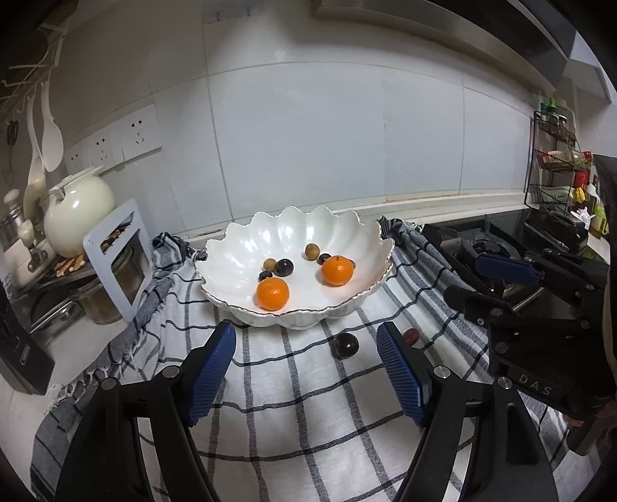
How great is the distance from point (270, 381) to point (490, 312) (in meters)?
0.218

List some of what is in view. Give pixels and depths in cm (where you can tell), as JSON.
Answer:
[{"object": "checked cloth", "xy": [292, 416], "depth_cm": 19.5}, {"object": "cream pot", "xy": [77, 210]}, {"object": "dark round fruit", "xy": [346, 346], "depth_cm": 24.3}, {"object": "white scalloped bowl", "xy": [297, 247], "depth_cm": 43.9}]

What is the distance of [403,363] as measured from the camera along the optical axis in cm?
8.3

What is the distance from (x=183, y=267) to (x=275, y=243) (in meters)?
0.186

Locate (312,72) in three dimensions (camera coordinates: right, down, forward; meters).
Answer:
(0.013, -0.349, 0.335)

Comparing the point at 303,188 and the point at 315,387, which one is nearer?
the point at 315,387

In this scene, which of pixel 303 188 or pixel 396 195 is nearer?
pixel 303 188

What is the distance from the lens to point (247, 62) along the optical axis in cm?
30.2

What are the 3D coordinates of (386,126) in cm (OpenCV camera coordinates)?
(17.1, -28.4, 42.0)

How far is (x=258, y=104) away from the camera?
1.158 ft

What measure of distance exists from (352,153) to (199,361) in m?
0.464

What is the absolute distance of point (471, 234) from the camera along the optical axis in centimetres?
35.4

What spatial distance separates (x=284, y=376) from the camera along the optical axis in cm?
23.7

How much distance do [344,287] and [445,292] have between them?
19.7 cm

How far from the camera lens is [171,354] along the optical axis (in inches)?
10.23

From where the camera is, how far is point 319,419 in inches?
7.51

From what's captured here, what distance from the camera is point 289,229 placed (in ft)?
1.478

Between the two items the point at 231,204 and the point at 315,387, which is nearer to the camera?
the point at 315,387
